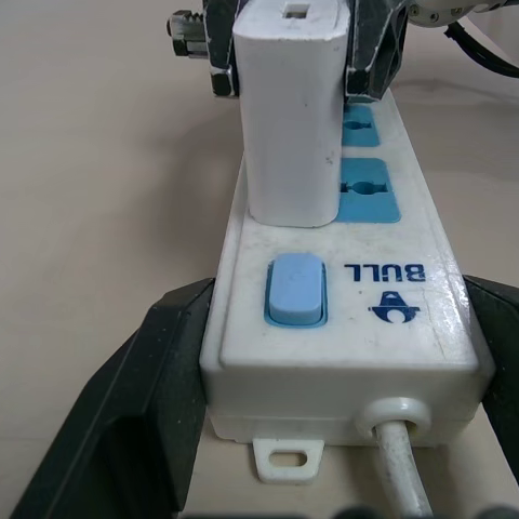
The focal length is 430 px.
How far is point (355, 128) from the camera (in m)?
0.155
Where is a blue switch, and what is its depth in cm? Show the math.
Pixel: (295, 290)
Edges: (266, 290), (324, 290)
Size in the image = 324 - 266 = 58 px
True size ≈ 1.2 cm
Depth = focal length · true size / size in the image = 430 · 1.2 / 58 = 8.9 cm
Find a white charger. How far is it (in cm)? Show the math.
Pixel: (290, 120)
Edges: (241, 114), (342, 114)
Size in the image = 342 - 241 = 101 px
True size ≈ 2.1 cm
Depth = focal length · true size / size in the image = 430 · 2.1 / 101 = 8.9 cm
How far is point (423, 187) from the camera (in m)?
0.125
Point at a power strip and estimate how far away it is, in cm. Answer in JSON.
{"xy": [344, 325], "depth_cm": 8.7}
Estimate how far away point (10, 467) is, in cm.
9.7
